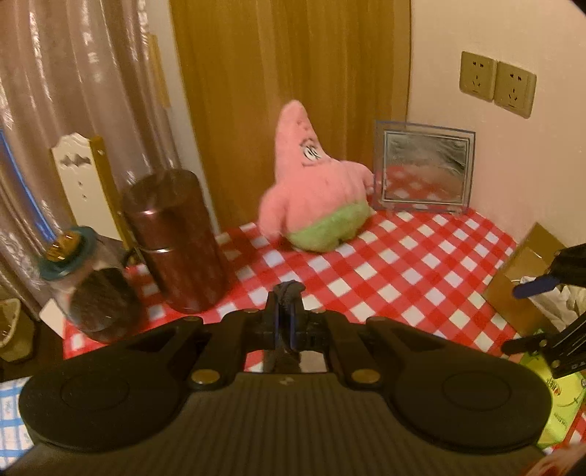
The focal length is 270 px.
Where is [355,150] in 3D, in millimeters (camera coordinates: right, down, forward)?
(153, -183, 579)

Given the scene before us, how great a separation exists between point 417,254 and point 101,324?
0.52 m

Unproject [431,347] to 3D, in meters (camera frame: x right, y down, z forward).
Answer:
(0.044, 0.035, 0.069)

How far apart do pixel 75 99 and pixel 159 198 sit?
1.05 metres

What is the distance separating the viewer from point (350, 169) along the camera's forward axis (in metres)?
0.44

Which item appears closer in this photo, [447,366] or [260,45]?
[447,366]

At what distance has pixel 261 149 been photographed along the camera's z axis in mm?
467

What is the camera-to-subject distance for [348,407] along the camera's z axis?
48 millimetres

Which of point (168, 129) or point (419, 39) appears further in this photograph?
point (168, 129)

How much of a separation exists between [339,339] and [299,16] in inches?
18.70

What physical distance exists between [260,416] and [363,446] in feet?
0.07

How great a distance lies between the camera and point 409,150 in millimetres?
469

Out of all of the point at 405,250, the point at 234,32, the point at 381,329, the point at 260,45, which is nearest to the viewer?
the point at 381,329

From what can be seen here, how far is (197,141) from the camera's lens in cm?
40.4

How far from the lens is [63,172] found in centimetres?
74.8

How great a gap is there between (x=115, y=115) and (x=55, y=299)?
97.8 centimetres

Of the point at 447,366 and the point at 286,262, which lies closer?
the point at 447,366

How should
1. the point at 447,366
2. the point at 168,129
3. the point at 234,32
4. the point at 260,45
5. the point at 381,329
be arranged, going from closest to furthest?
1. the point at 447,366
2. the point at 381,329
3. the point at 234,32
4. the point at 260,45
5. the point at 168,129

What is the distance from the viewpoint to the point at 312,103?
0.46m

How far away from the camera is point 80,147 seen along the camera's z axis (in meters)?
0.65

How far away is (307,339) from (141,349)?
5.9 cm

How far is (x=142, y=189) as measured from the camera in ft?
1.01

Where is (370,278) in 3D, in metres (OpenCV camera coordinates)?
(0.132, 0.073, 0.413)
